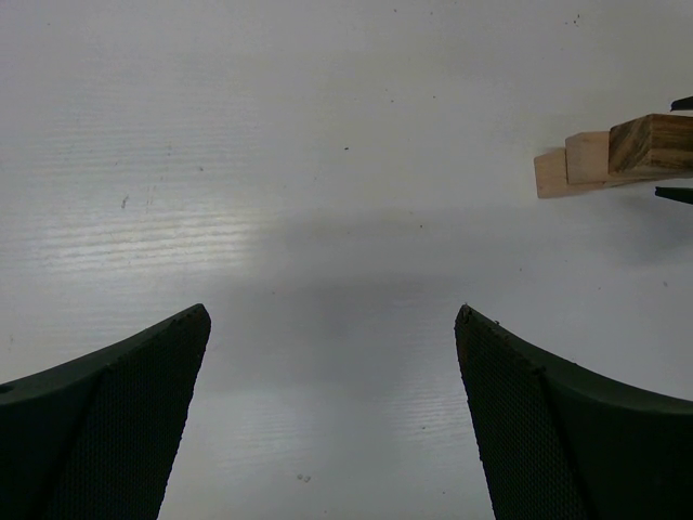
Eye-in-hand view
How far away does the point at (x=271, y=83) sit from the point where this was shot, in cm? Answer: 26.9 centimetres
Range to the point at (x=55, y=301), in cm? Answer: 25.2 centimetres
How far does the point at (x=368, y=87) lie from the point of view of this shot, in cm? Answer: 28.0 centimetres
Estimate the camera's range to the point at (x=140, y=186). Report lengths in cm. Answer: 25.8 centimetres
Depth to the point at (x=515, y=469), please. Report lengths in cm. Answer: 9.5 centimetres
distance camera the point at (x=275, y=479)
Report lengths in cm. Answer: 27.9 centimetres
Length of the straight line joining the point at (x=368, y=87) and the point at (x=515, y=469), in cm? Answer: 24.7 centimetres
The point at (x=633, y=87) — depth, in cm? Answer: 31.4 centimetres
